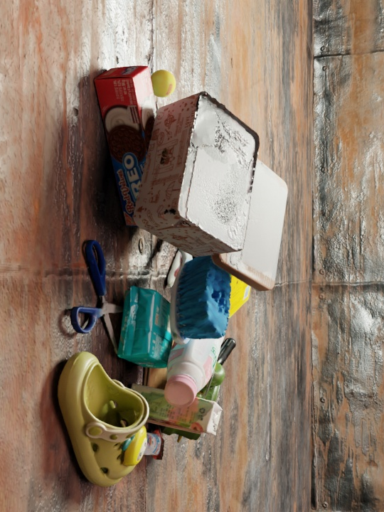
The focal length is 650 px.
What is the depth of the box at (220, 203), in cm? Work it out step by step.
Edge pixels: (160, 108), (271, 288)
Actual size ≈ 28.4 cm
Apparent size = √((271 − 160)² + (288 − 108)²) = 211 px
Depth = focal length × actual size / apparent size = 650 × 28.4 / 211 = 87.5 cm
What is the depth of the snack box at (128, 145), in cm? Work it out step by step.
Edge pixels: (102, 72), (134, 224)
Actual size ≈ 20.4 cm
Apparent size = √((134 − 102)² + (224 − 72)²) = 155 px
Depth = focal length × actual size / apparent size = 650 × 20.4 / 155 = 85.5 cm
